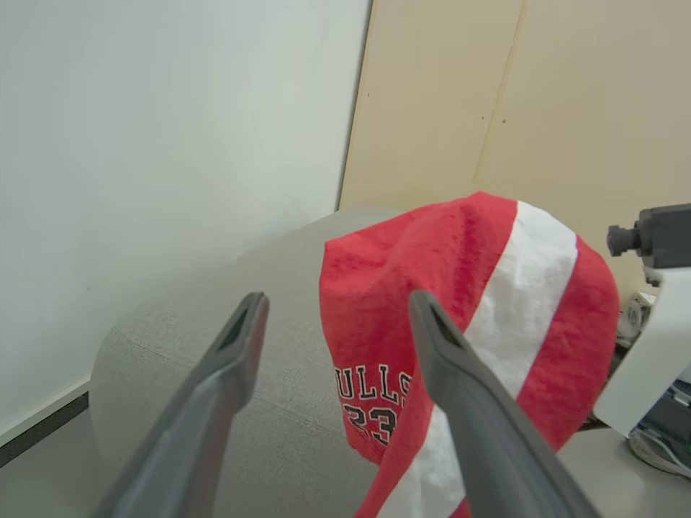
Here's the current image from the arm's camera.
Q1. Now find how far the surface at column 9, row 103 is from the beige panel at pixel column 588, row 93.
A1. About 5.6 ft

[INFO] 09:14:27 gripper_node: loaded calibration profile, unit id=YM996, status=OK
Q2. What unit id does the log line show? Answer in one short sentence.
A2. The unit id is YM996.

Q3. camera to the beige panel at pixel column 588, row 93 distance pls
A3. About 4.5 ft

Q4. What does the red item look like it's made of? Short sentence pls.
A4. It looks like soft fabric.

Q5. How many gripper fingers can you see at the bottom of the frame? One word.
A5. Two

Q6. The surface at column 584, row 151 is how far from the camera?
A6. About 4.7 ft

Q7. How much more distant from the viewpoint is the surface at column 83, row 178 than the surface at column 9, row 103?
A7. About 0.4 ft

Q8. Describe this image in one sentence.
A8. A gripper's two grey fingers are open near a red cloth with a white stripe and printed lettering, in front of a rounded grey surface with white and beige walls behind.

